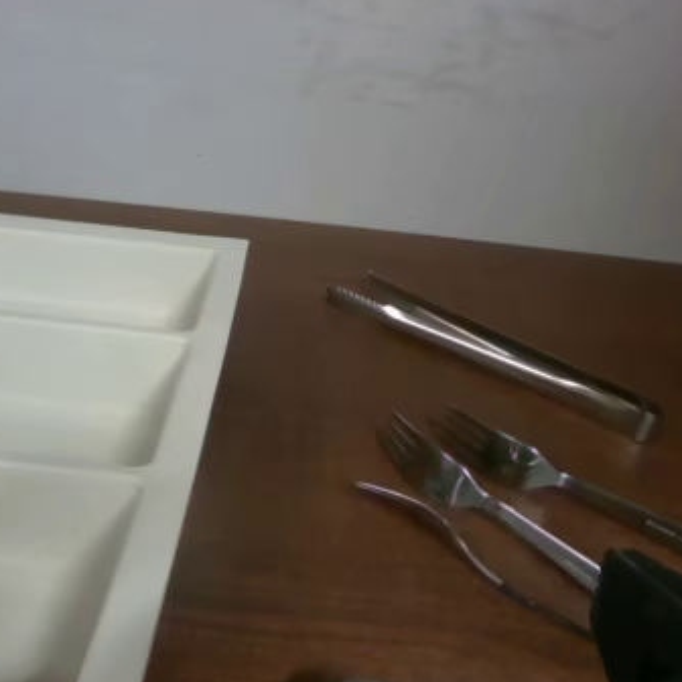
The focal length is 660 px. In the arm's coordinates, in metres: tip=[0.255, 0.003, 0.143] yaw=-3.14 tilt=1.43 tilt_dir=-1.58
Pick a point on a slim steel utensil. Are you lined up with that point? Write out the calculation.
Slim steel utensil: pixel (411, 313)
Going straight down, the gripper lands: below the picture
Offset right in the picture: about 0.111 m
Offset up in the picture: about 0.345 m
Picture right, in the arm's axes = (cos(yaw), sin(yaw)) = (cos(-3.14), sin(-3.14)) = (-1.000, -0.002)
Picture up, in the arm's axes = (-sin(yaw), cos(yaw)) = (0.002, -1.000)
Move = offset right * picture right + offset up * picture up = 0.111 * (-1.000, -0.002) + 0.345 * (0.002, -1.000) = (-0.110, -0.345) m
Target = tip + move = (0.255, 0.003) + (-0.110, -0.345) = (0.145, -0.342) m
Length of the move = sqrt((-0.110)^2 + (-0.345)^2) = 0.362 m
Lined up (within 0.02 m)? 0.362 >= 0.02, so no
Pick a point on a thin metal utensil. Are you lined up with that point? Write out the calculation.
Thin metal utensil: pixel (406, 502)
Going straight down, the gripper lands: below the picture
Offset right in the picture: about 0.079 m
Offset up in the picture: about 0.169 m
Picture right, in the arm's axes = (cos(yaw), sin(yaw)) = (cos(-3.14), sin(-3.14)) = (-1.000, -0.002)
Picture up, in the arm's axes = (-sin(yaw), cos(yaw)) = (0.002, -1.000)
Move = offset right * picture right + offset up * picture up = 0.079 * (-1.000, -0.002) + 0.169 * (0.002, -1.000) = (-0.079, -0.169) m
Target = tip + move = (0.255, 0.003) + (-0.079, -0.169) = (0.176, -0.166) m
Length of the move = sqrt((-0.079)^2 + (-0.169)^2) = 0.187 m
Lined up (within 0.02 m)? 0.187 >= 0.02, so no
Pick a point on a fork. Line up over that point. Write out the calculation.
Fork: pixel (502, 455)
Going straight down, the gripper lands: below the picture
Offset right in the picture: about 0.134 m
Offset up in the picture: about 0.200 m
Picture right, in the arm's axes = (cos(yaw), sin(yaw)) = (cos(-3.14), sin(-3.14)) = (-1.000, -0.002)
Picture up, in the arm's axes = (-sin(yaw), cos(yaw)) = (0.002, -1.000)
Move = offset right * picture right + offset up * picture up = 0.134 * (-1.000, -0.002) + 0.200 * (0.002, -1.000) = (-0.134, -0.200) m
Target = tip + move = (0.255, 0.003) + (-0.134, -0.200) = (0.121, -0.197) m
Length of the move = sqrt((-0.134)^2 + (-0.200)^2) = 0.241 m
Lined up to begin with (within 0.02 m)? 0.241 >= 0.02, so no
